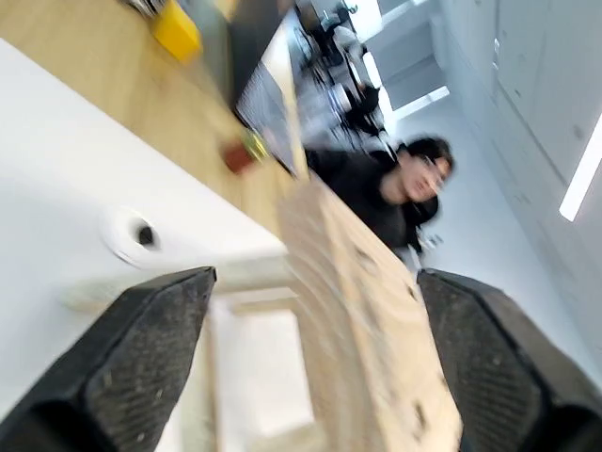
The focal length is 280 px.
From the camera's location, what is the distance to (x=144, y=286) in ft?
0.229

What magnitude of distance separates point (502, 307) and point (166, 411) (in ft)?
0.277

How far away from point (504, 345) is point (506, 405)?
1.2cm

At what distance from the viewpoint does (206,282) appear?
9.4cm

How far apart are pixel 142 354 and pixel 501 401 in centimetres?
7.6

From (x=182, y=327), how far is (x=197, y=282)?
14 mm

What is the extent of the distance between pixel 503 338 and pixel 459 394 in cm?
2.4

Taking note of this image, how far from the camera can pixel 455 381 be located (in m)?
0.076

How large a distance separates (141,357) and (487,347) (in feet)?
0.246

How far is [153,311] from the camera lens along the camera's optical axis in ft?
0.212

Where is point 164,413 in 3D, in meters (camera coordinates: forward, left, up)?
(0.070, 0.036, -0.041)

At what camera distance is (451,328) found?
79 mm

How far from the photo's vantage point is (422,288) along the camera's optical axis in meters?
0.098

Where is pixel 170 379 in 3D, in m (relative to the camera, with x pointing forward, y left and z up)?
(0.073, 0.036, -0.034)

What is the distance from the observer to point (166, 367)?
7.1 centimetres

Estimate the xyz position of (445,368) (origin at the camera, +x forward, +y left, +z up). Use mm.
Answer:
(82, -39, -35)

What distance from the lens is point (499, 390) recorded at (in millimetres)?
60

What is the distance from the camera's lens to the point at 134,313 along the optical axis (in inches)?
2.38
